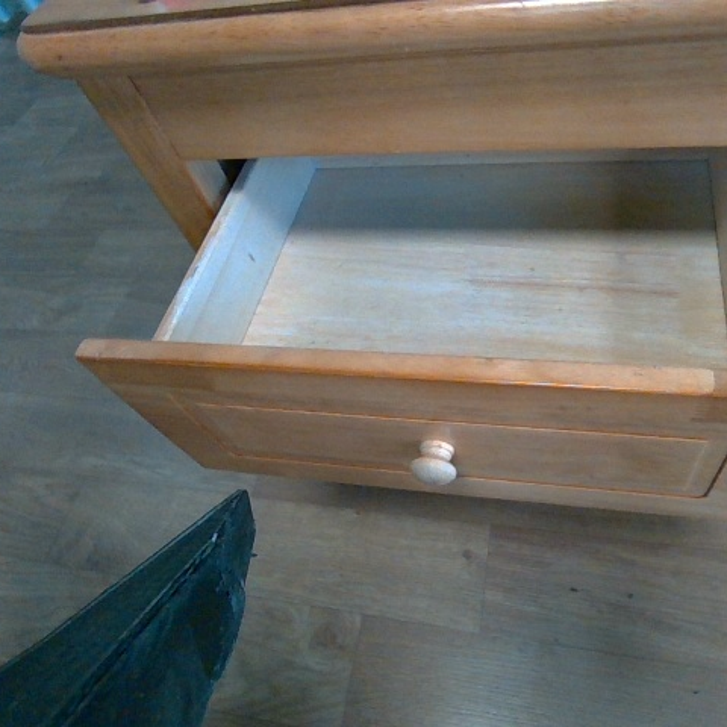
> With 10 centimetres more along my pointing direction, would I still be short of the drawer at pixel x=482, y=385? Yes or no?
Yes.
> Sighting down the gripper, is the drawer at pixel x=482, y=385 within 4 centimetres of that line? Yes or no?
No.
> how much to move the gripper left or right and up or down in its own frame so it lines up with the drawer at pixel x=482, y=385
Right: 1.1 centimetres and down: 6.9 centimetres.
